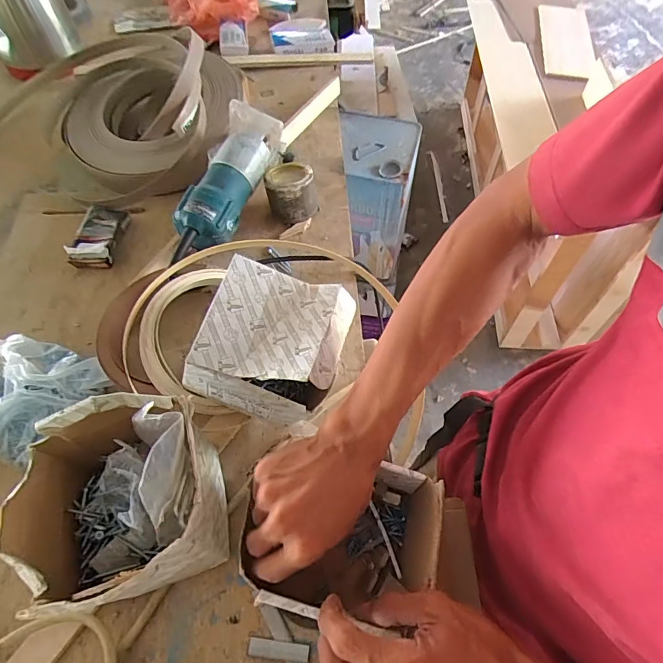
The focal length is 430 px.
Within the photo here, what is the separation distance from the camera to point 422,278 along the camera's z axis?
353 mm

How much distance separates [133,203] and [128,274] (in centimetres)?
12.5

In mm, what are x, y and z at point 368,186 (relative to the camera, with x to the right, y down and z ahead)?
(83, -314, 944)

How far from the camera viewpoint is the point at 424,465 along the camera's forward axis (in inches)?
23.29

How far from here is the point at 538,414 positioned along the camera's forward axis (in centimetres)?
34.3

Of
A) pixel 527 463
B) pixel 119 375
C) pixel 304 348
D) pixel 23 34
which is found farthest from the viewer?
pixel 23 34

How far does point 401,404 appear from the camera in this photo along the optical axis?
34.2 centimetres

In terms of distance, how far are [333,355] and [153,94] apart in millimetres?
661

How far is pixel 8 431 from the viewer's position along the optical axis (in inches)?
18.29

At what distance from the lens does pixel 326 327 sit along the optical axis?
399 mm

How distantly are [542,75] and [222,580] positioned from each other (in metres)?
1.383

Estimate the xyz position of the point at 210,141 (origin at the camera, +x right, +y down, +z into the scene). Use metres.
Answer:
(-0.189, -0.299, 0.693)

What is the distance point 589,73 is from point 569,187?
115.6cm

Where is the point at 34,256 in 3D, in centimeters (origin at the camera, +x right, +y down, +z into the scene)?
(-42.3, -10.6, 63.3)

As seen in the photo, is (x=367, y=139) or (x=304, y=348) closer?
(x=304, y=348)

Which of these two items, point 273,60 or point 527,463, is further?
point 273,60

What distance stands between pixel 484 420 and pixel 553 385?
9.9cm

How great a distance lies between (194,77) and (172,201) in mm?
187

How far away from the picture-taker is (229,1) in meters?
0.968

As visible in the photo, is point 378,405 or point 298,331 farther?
point 298,331

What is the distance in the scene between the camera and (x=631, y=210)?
0.877 ft

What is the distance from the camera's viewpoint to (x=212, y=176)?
592 millimetres

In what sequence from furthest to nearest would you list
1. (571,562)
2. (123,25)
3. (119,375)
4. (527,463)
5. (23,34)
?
(123,25), (23,34), (119,375), (527,463), (571,562)
